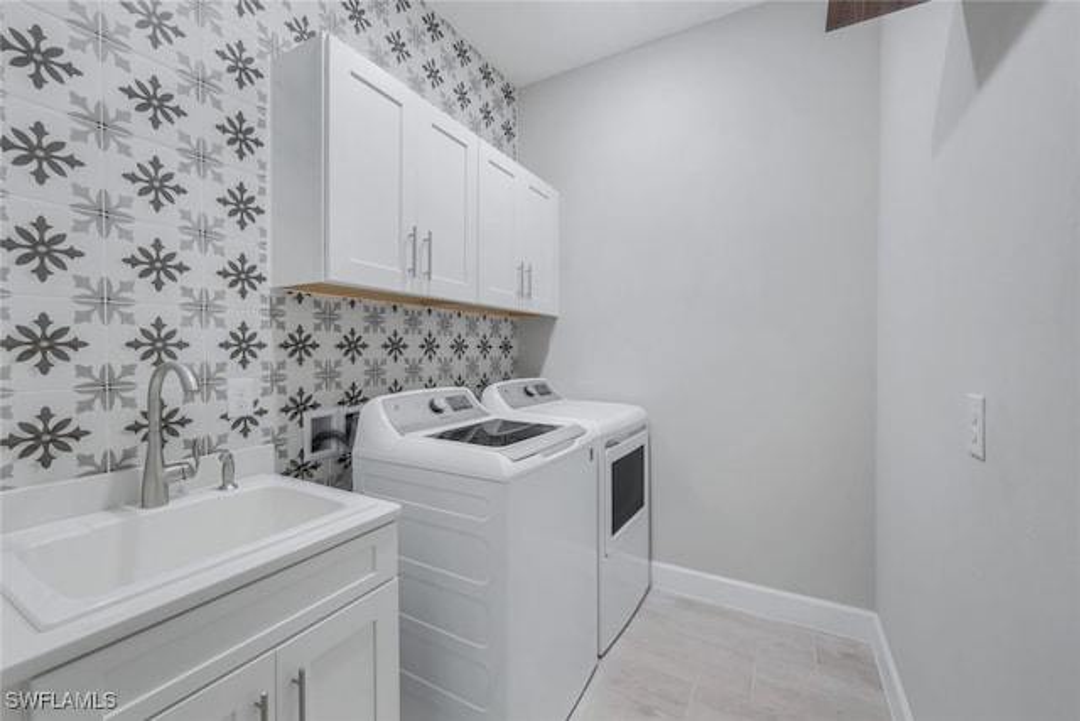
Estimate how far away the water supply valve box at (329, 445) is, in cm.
162.0
